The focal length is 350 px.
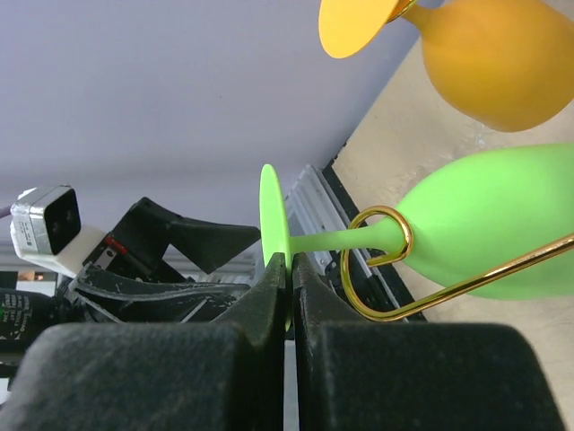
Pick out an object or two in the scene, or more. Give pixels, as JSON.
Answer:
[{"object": "gold ring", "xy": [377, 260]}]

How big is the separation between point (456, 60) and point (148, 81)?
1.298 ft

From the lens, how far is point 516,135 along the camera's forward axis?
0.385 metres

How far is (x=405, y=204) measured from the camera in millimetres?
169

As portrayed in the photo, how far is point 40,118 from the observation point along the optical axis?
0.452m

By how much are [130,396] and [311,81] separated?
571 millimetres

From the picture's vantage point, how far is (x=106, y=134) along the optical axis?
501 mm

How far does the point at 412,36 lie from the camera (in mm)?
531

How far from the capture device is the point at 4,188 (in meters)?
0.508

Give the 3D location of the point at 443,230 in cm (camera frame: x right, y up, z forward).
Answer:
(6.6, -0.4, 15.5)

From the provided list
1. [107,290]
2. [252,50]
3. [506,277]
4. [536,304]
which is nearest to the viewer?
[506,277]

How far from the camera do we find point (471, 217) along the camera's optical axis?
0.151 metres

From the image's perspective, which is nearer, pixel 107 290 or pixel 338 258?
pixel 107 290

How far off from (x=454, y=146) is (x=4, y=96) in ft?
1.818

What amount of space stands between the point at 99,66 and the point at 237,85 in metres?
0.180

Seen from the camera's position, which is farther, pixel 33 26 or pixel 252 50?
pixel 252 50

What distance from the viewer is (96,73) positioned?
1.426ft

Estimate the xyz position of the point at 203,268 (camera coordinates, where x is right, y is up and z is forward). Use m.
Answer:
(-0.091, -0.048, 0.355)
